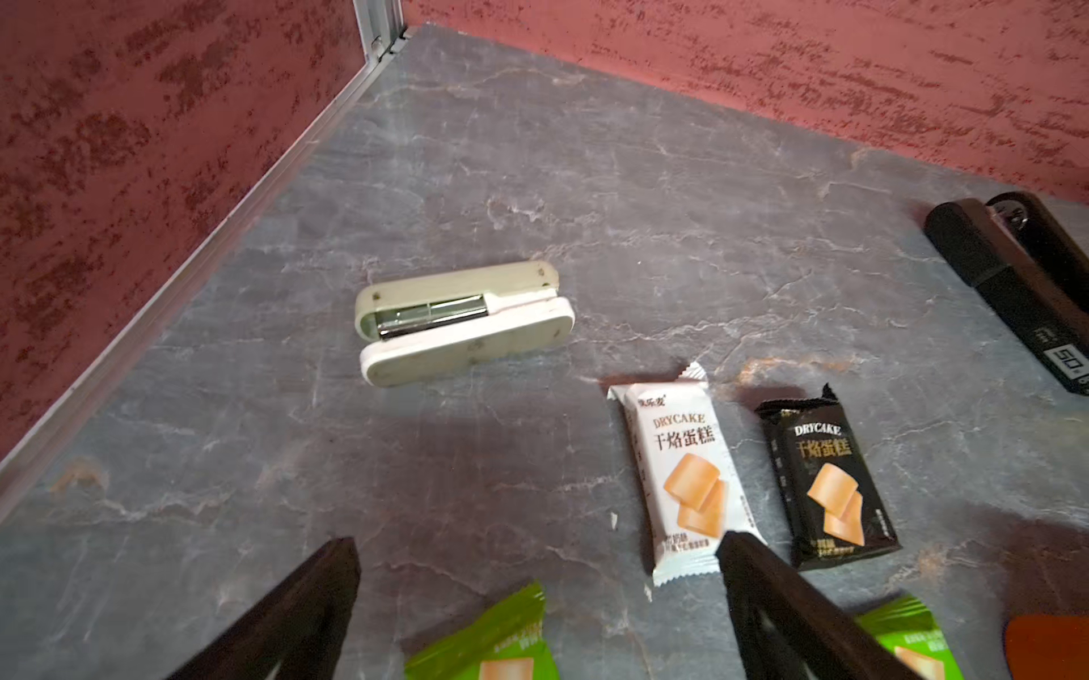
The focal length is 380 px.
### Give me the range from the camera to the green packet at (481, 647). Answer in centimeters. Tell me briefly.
Somewhere near 13.6 centimeters.

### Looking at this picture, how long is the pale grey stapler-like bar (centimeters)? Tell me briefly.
It's 10.0 centimeters long.

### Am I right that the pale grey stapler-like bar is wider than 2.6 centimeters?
yes

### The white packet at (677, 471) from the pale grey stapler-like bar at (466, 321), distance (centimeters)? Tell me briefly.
It comes to 11.6 centimeters.

